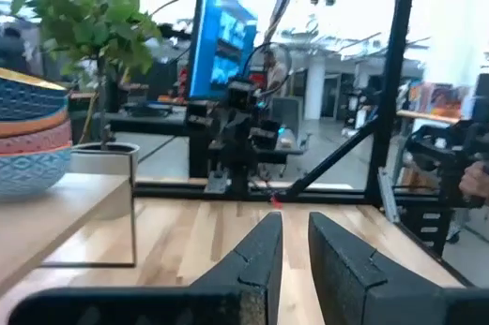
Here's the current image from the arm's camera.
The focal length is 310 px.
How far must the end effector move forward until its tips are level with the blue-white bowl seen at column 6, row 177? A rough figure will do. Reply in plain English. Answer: The fingertips would draw even with the blue-white bowl seen at column 6, row 177 after a forward move of 0.17 metres.
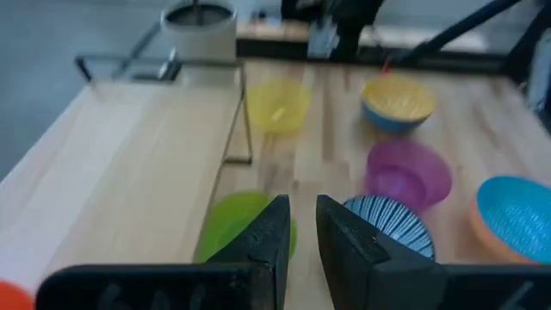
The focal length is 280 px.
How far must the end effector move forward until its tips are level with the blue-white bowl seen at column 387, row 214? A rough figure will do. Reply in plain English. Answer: The fingertips would draw even with the blue-white bowl seen at column 387, row 214 after a forward move of 0.21 metres.
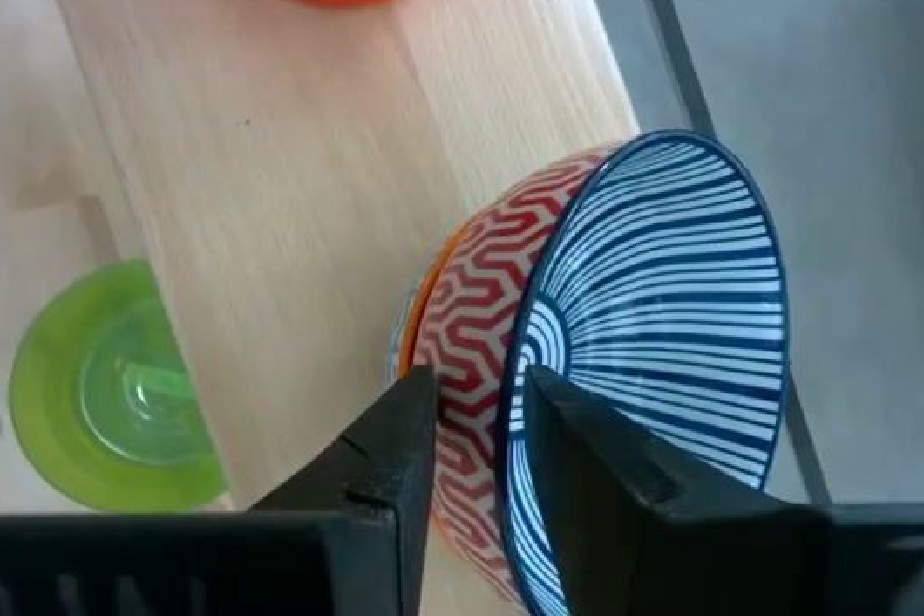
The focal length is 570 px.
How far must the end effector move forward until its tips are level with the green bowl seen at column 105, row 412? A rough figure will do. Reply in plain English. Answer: The fingertips would draw even with the green bowl seen at column 105, row 412 after a forward move of 0.15 metres.
